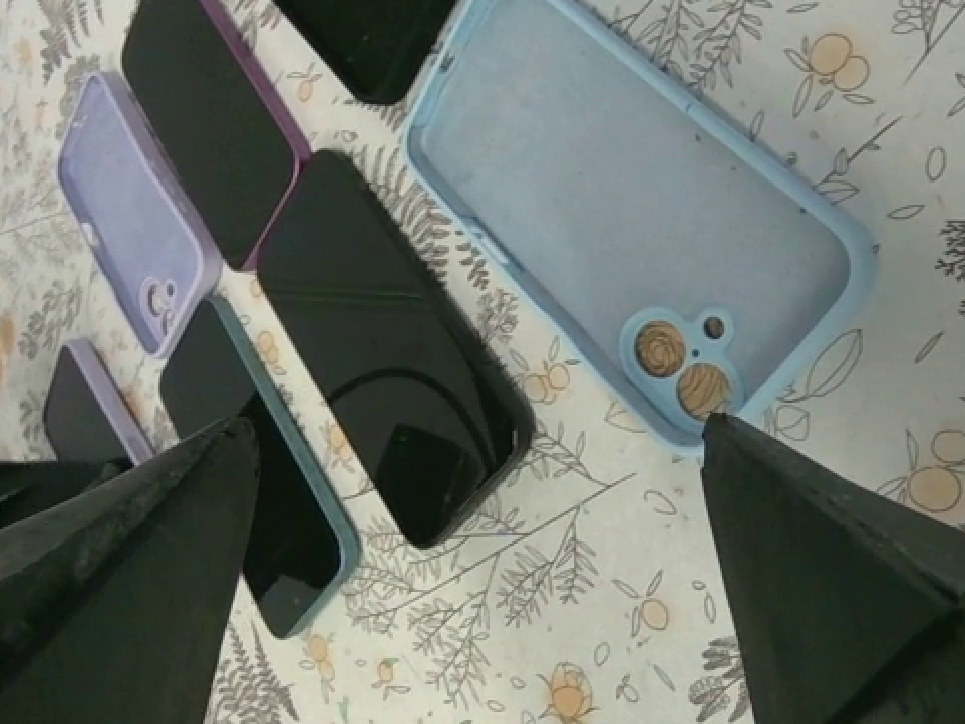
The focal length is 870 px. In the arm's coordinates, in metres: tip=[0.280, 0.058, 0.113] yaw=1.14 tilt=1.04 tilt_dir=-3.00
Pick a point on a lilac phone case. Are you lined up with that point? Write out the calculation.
Lilac phone case: at (145, 233)
Going straight down, the gripper lands at: (751, 379)
Offset right in the picture ≈ -0.319 m
Offset up in the picture ≈ 0.048 m
Picture right, in the arm's axes = (cos(yaw), sin(yaw)) = (cos(1.14), sin(1.14)) = (0.418, 0.909)
Picture up, in the arm's axes = (-sin(yaw), cos(yaw)) = (-0.909, 0.418)
Move = offset right × picture right + offset up × picture up = -0.319 × (0.418, 0.909) + 0.048 × (-0.909, 0.418) = (-0.177, -0.270) m
New position = tip + move = (0.280, 0.058) + (-0.177, -0.270) = (0.103, -0.212) m
Distance to move = √((-0.177)² + (-0.270)²) = 0.323 m
Lined up (within 0.02 m)? 0.323 ≥ 0.02, so no
